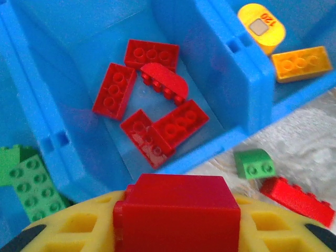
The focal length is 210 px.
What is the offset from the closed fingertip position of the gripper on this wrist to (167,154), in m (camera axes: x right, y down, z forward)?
(-0.005, -0.006, 0.123)

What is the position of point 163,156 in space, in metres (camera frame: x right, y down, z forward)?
(-0.008, 0.033, 0.223)

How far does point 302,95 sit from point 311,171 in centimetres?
9.9

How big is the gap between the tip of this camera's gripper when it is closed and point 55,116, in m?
0.110

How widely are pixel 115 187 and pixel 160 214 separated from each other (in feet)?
0.412

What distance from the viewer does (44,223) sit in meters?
0.063

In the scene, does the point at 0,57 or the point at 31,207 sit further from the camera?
the point at 0,57

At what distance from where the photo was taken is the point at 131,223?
0.065 metres

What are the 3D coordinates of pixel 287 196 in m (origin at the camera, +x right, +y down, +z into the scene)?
(0.119, 0.072, 0.208)

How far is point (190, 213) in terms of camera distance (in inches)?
2.48

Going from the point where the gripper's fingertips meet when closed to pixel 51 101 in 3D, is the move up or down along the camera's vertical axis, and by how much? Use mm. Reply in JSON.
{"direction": "up", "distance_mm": 53}

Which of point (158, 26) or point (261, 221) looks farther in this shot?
point (158, 26)

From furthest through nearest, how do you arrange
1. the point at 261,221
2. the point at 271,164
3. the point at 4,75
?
1. the point at 4,75
2. the point at 271,164
3. the point at 261,221

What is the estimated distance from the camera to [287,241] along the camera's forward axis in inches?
2.14

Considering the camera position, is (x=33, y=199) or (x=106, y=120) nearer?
(x=33, y=199)

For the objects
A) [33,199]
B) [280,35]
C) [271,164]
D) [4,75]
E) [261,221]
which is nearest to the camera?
[261,221]

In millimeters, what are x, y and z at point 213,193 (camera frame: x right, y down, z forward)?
(15, 24, 73)

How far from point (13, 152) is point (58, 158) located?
124 millimetres

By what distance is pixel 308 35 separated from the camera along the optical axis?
259mm

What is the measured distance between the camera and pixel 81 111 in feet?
0.662

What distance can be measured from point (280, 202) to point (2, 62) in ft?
1.167

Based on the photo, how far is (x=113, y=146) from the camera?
0.243 metres

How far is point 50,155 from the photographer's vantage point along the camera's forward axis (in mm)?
142

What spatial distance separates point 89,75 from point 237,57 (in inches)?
7.81

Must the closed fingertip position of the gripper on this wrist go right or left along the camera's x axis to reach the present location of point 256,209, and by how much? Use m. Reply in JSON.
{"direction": "right", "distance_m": 0.028}

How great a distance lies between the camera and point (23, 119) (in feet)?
0.864

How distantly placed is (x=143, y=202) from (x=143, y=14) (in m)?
0.285
